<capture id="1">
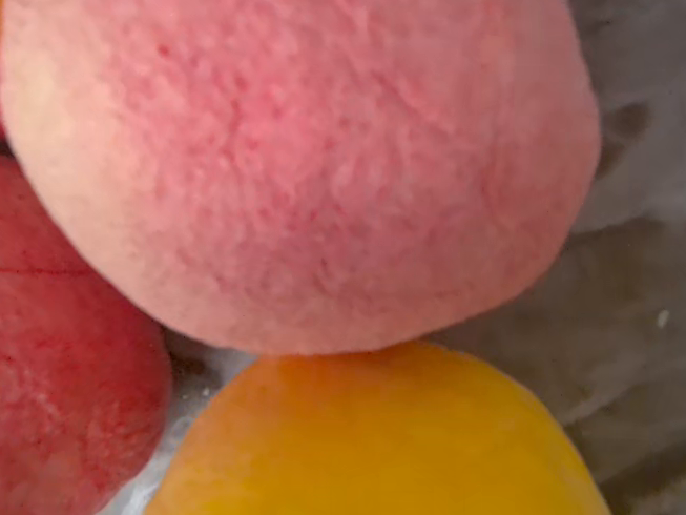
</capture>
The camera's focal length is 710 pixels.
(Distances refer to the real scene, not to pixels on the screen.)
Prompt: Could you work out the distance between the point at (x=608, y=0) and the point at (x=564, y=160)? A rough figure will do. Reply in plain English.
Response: roughly 2 in

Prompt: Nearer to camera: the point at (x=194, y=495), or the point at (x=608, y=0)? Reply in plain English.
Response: The point at (x=194, y=495) is nearer the lens.

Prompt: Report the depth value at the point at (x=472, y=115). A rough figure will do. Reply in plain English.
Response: 3 in, roughly.

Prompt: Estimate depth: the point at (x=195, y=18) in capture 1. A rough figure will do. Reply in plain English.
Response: The camera is 3 in from the point at (x=195, y=18) in capture 1.

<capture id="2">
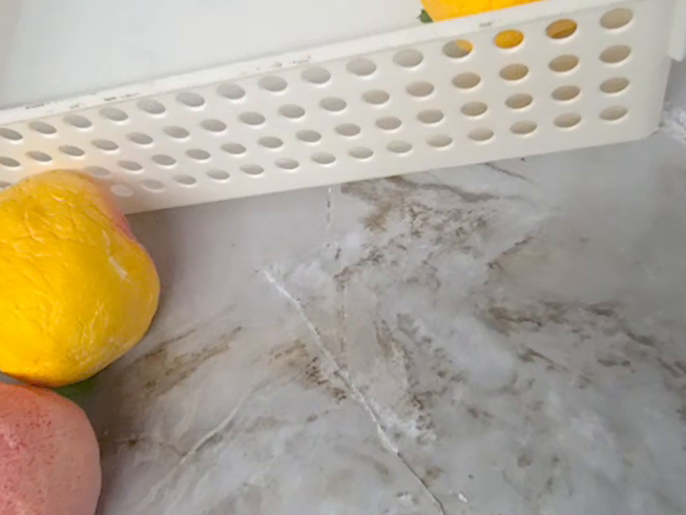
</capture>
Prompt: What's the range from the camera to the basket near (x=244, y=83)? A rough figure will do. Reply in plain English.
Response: 8 in or so.

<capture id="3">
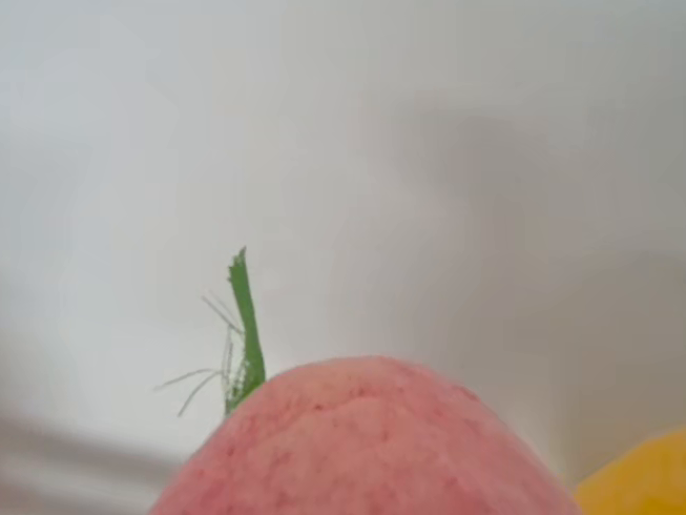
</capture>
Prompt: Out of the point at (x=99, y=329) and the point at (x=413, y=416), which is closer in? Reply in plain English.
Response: The point at (x=413, y=416) is closer to the camera.

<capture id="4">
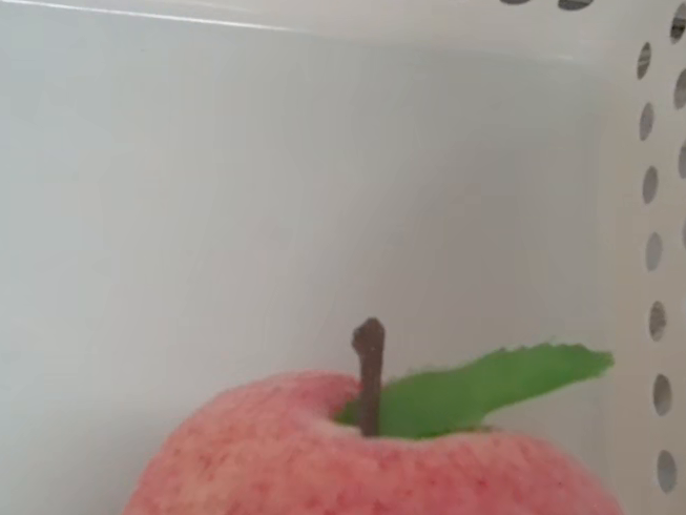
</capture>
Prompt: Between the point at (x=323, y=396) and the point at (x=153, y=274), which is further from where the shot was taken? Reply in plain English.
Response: That would be the point at (x=153, y=274).

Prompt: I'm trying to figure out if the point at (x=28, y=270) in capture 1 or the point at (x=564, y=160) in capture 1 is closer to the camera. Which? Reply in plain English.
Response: The point at (x=564, y=160) in capture 1 is closer.

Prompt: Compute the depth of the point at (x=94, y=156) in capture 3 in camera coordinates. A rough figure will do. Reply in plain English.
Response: Somewhere near 8 in.

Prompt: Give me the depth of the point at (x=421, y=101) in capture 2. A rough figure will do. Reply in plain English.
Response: Roughly 8 in from the viewpoint.

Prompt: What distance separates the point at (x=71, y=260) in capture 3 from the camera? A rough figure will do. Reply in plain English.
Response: 8 in or so.

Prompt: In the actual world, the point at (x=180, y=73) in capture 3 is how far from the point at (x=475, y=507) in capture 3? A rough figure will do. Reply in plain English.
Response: Looks like 7 in.

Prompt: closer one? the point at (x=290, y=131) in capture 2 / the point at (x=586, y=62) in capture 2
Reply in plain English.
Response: the point at (x=586, y=62) in capture 2

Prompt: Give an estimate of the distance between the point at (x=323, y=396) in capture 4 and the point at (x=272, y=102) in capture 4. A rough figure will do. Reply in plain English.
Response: It comes to 4 in.

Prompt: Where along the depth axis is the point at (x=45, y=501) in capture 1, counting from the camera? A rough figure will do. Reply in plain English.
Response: It's about 4 in away.

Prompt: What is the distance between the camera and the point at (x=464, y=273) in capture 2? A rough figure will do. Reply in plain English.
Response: It's 10 in away.

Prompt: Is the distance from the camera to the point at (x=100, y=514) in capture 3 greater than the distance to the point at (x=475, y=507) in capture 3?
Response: yes

